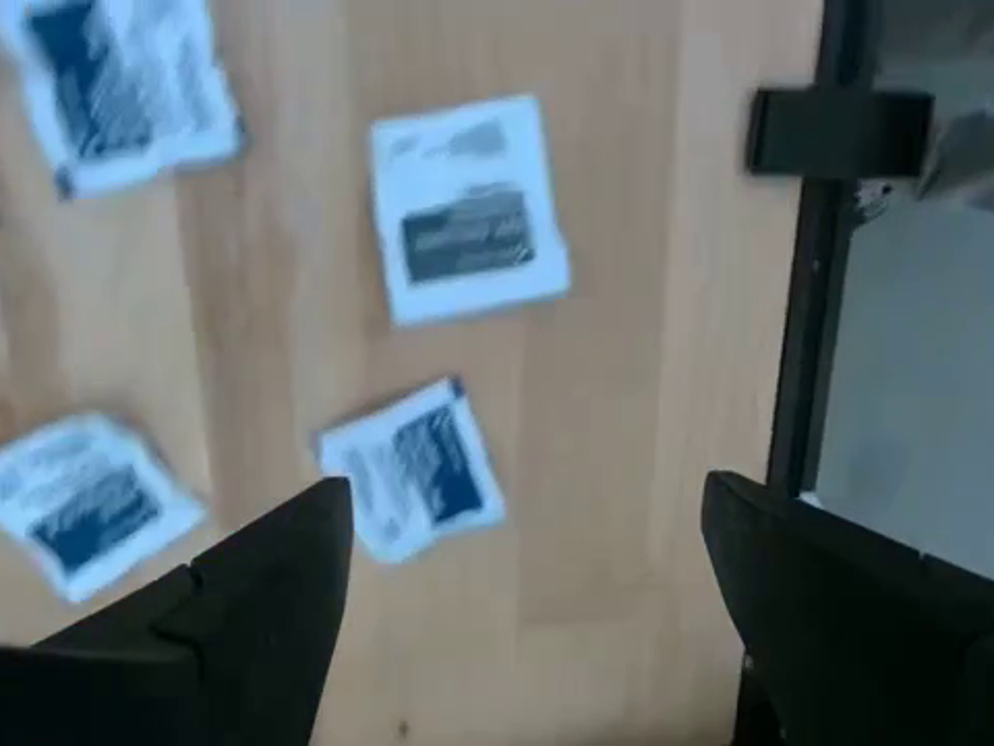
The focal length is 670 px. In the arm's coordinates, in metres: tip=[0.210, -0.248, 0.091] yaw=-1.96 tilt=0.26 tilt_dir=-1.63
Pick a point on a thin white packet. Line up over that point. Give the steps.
Thin white packet: pixel (406, 452)
Going straight down, the gripper lands at: (419, 364)
Error right in the image ≈ -0.004 m
Error up in the image ≈ -0.027 m
Image right, in the arm's axes = (cos(yaw), sin(yaw)) = (cos(-1.96), sin(-1.96)) = (-0.379, -0.925)
Image up, in the arm's axes = (-sin(yaw), cos(yaw)) = (0.925, -0.379)
Move = error right * image right + error up * image up = -0.004 * (-0.379, -0.925) + (-0.027) * (0.925, -0.379) = (-0.023, 0.014) m
Goal = tip + move = (0.210, -0.248) + (-0.023, 0.014) = (0.187, -0.234) m
Length of the move = sqrt((-0.023)^2 + 0.014^2) = 0.027 m
Already lined up (within 0.02 m)? 0.027 >= 0.02, so no
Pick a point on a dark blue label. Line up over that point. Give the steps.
Dark blue label: pixel (112, 508)
Going straight down, the gripper lands at: (419, 364)
Error right in the image ≈ -0.088 m
Error up in the image ≈ -0.037 m
Image right, in the arm's axes = (cos(yaw), sin(yaw)) = (cos(-1.96), sin(-1.96)) = (-0.379, -0.925)
Image up, in the arm's axes = (-sin(yaw), cos(yaw)) = (0.925, -0.379)
Move = error right * image right + error up * image up = -0.088 * (-0.379, -0.925) + (-0.037) * (0.925, -0.379) = (-0.001, 0.095) m
Goal = tip + move = (0.210, -0.248) + (-0.001, 0.095) = (0.209, -0.153) m
Length of the move = sqrt((-0.001)^2 + 0.095^2) = 0.095 m
Already lined up (within 0.02 m)? 0.095 >= 0.02, so no
